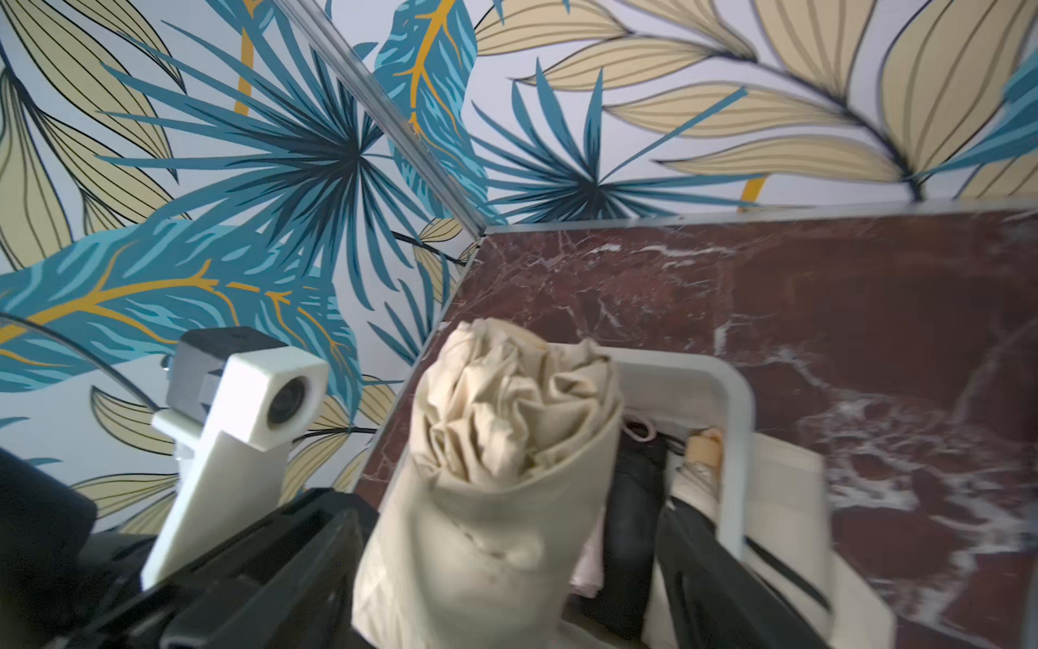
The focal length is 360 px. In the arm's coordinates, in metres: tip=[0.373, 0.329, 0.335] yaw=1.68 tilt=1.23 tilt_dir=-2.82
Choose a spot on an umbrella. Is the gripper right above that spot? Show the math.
Umbrella: pixel (506, 477)
Spot straight below the gripper: (512, 527)
Offset right in the image: about 0.006 m
Offset up in the image: about 0.007 m
Image right, in the arm's axes = (cos(yaw), sin(yaw)) = (cos(1.68), sin(1.68)) = (-0.109, 0.994)
Image up, in the arm's axes = (-sin(yaw), cos(yaw)) = (-0.994, -0.109)
Move = offset right * image right + offset up * image up = 0.006 * (-0.109, 0.994) + 0.007 * (-0.994, -0.109) = (-0.008, 0.005) m
Goal = tip + move = (0.373, 0.329) + (-0.008, 0.005) = (0.365, 0.334) m
Length of the move = sqrt((-0.008)^2 + 0.005^2) = 0.009 m
Lined up (within 0.02 m)? 0.009 < 0.02, so yes
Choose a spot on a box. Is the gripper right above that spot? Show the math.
Box: pixel (731, 404)
Spot straight below the gripper: (512, 527)
Offset right in the image: about 0.069 m
Offset up in the image: about 0.094 m
Image right, in the arm's axes = (cos(yaw), sin(yaw)) = (cos(1.68), sin(1.68)) = (-0.109, 0.994)
Image up, in the arm's axes = (-sin(yaw), cos(yaw)) = (-0.994, -0.109)
Move = offset right * image right + offset up * image up = 0.069 * (-0.109, 0.994) + 0.094 * (-0.994, -0.109) = (-0.101, 0.058) m
Goal = tip + move = (0.373, 0.329) + (-0.101, 0.058) = (0.272, 0.387) m
Length of the move = sqrt((-0.101)^2 + 0.058^2) = 0.116 m
Lined up (within 0.02 m)? 0.116 >= 0.02, so no
